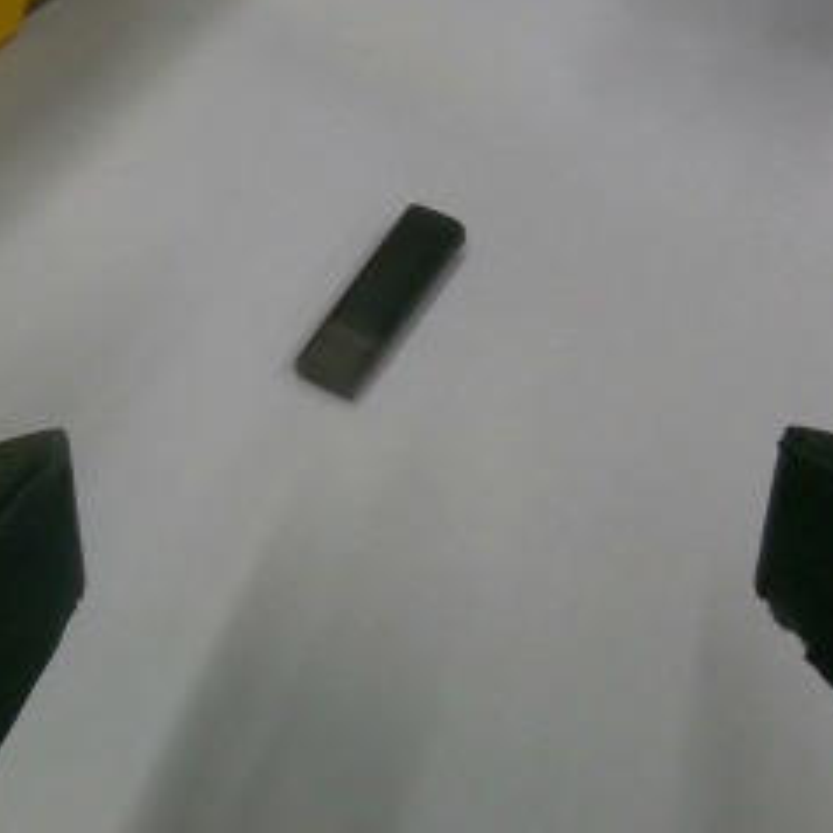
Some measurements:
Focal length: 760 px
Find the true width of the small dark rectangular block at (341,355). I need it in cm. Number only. 1.7
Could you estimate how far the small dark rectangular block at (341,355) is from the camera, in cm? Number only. 18.1
